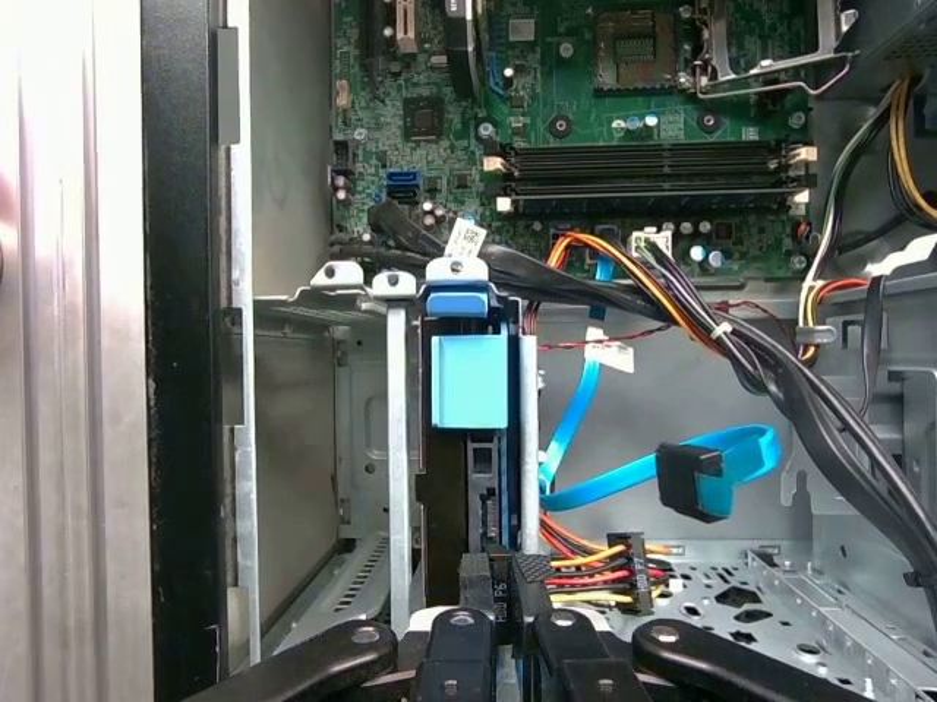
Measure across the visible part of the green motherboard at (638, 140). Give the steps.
True size ≈ 24.0 cm
Edges: (334, 140), (808, 140)
Apparent size = 808 − 334 = 474 px
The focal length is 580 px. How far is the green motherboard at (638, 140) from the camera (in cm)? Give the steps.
Depth = focal length × true size / apparent size = 580 × 24.0 / 474 = 29.4 cm
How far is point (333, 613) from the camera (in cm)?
21.1
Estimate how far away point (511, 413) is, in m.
0.175
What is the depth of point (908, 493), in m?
0.189
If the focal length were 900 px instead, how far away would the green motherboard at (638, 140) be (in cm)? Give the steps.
Depth = focal length × true size / apparent size = 900 × 24.0 / 474 = 45.6 cm
